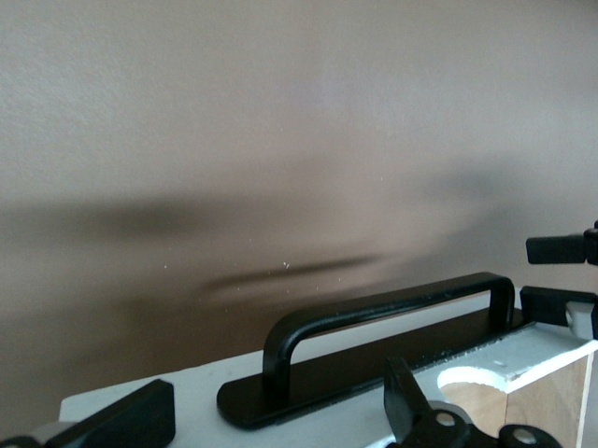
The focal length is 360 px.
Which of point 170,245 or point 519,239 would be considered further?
point 519,239

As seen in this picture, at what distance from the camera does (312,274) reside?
0.307 meters

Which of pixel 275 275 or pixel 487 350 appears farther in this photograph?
pixel 275 275

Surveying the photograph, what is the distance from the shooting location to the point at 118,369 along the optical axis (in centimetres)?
24.1

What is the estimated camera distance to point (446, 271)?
39.8 centimetres

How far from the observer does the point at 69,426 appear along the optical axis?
0.341ft

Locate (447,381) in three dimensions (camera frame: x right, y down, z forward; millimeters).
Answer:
(75, 79, 185)

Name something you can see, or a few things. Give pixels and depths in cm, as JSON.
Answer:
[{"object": "panel", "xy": [197, 394], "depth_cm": 16.4}]

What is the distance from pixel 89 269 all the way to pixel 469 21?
1.238 feet

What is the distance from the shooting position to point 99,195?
21.5 cm

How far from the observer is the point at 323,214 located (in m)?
0.298

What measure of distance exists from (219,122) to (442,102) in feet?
0.708

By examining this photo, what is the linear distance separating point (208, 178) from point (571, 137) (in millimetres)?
477

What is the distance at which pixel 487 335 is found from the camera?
0.700 feet

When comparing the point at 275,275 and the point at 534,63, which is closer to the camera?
the point at 275,275

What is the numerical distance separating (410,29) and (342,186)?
0.145m

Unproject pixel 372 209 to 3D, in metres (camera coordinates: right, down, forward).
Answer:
(0.063, -0.016, 0.323)

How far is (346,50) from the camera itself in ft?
0.910
